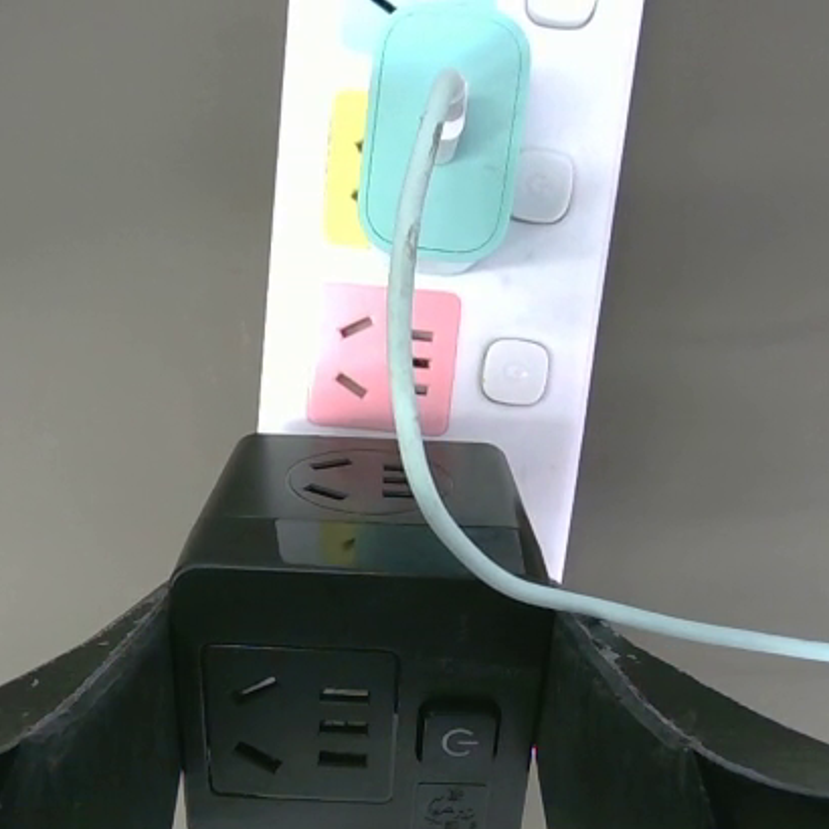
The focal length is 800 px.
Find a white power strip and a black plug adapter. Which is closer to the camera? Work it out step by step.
White power strip: at (516, 377), depth ~ 18.4 cm
Black plug adapter: at (358, 680), depth ~ 12.3 cm
Depths: 12.3 < 18.4
Closer to the camera: black plug adapter
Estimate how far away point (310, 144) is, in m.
0.174
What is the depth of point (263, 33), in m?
0.198
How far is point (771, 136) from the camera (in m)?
0.201
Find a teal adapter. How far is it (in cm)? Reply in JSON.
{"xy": [427, 39], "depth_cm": 13.4}
